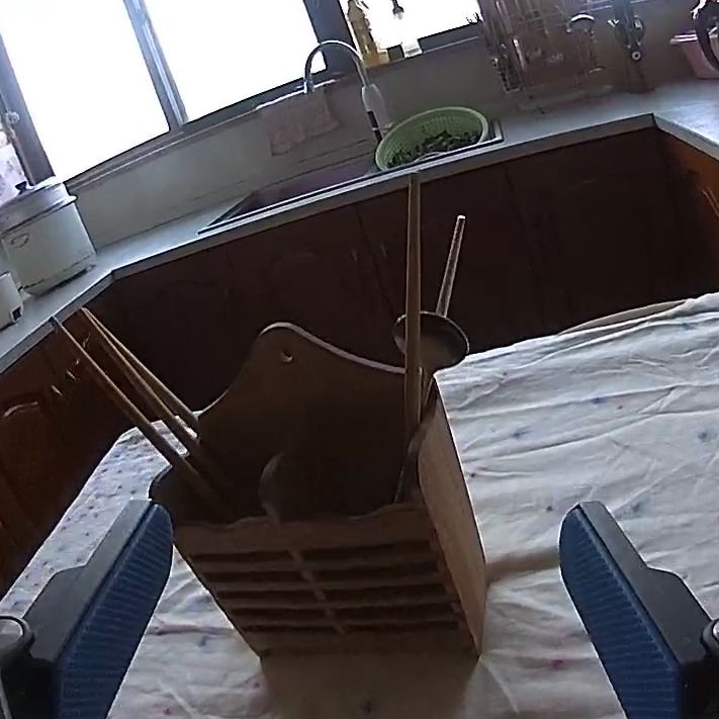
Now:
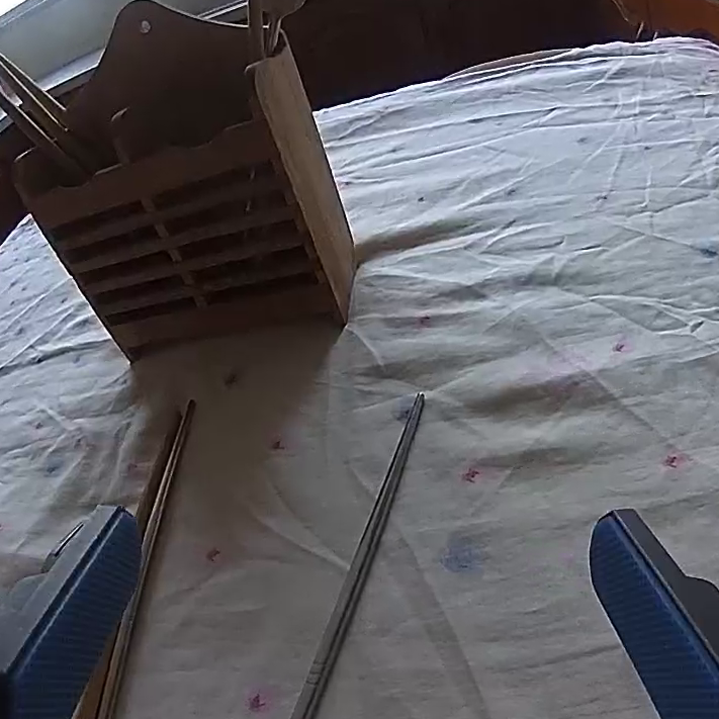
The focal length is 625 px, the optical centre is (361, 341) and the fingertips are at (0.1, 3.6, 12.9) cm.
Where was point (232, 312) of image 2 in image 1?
[367, 638]
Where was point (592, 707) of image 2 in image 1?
out of view
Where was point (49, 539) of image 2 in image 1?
out of view
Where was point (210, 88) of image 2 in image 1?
[357, 431]
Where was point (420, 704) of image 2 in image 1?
out of view
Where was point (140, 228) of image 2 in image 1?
[285, 570]
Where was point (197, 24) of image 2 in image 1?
[344, 365]
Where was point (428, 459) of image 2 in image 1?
out of view
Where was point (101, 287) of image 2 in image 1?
[238, 604]
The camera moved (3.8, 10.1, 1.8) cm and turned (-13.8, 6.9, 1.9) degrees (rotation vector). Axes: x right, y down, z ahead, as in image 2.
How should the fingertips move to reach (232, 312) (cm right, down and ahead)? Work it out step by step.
In image 1: (367, 638)
Lens distortion: too large to triangulate
Estimated depth ~ 32.9 cm
Right of the camera = (x - centre x) * depth / focal length = (232 - 361) * 32.9 / 625 = -6.8 cm
Down from the camera = (y - centre y) * depth / focal length = (312 - 341) * 32.9 / 625 = -1.5 cm
Offset = (right, down, depth) - fingertips = (-6.8, -1.5, 32.9) - (0.1, 3.6, 12.9) = (-6.9, -5.1, 20.0) cm
Would closing now pinch that exact spot? no
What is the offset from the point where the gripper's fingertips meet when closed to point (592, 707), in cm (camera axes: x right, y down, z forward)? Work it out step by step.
In image 1: out of view, so can't triangulate
Estimated depth ~ 14.9 cm
Right of the camera ~ 6.7 cm
Down from the camera ~ 10.6 cm
Offset = (right, down, depth) - fingertips = (6.7, 10.6, 14.9) - (0.1, 3.6, 12.9) = (6.6, 7.0, 2.0) cm
Would closing now pinch that exact spot? no
